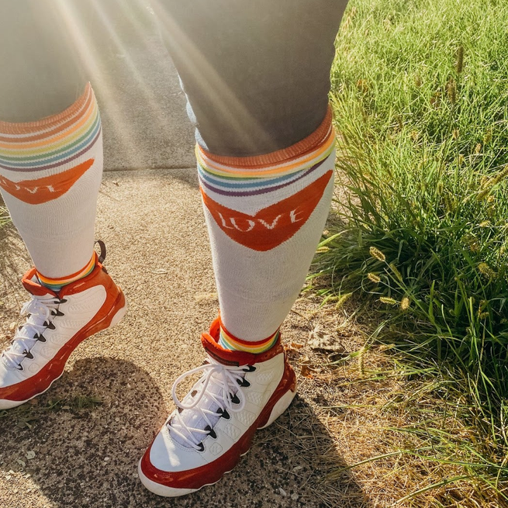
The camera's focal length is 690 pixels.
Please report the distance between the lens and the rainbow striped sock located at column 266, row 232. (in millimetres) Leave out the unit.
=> 688
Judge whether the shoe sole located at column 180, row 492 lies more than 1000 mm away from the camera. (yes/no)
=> No.
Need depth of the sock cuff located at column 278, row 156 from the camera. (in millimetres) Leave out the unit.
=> 656
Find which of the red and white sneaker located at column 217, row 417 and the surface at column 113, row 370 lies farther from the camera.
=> surface at column 113, row 370
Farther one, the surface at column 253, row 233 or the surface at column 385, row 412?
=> surface at column 385, row 412
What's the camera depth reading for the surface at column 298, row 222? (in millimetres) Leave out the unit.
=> 693
